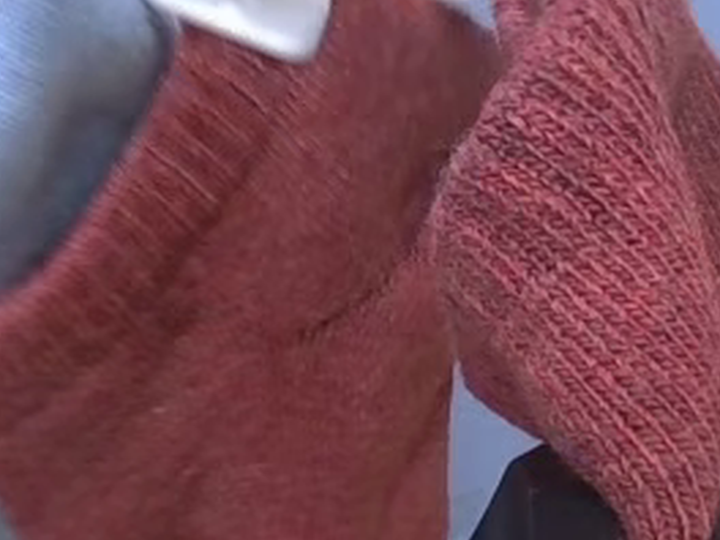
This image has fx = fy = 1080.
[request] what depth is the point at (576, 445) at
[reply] approx. 7.0 cm
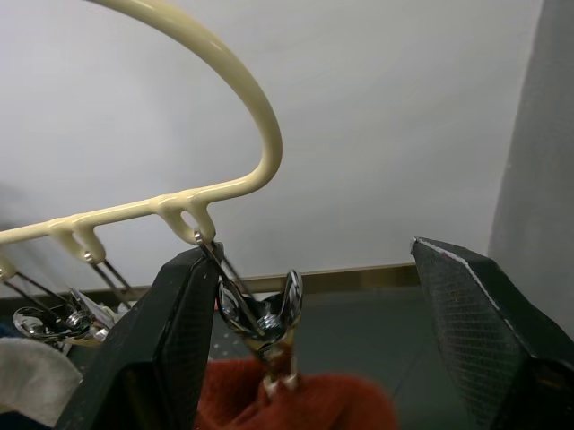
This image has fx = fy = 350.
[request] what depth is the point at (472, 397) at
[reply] approx. 7.2 cm
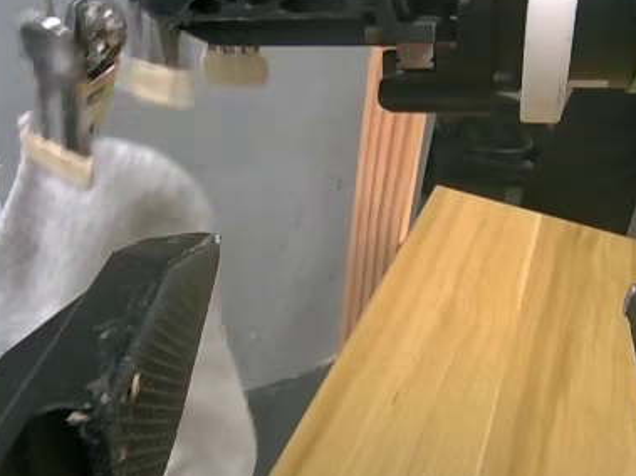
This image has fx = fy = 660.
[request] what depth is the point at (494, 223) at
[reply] approx. 54.4 cm
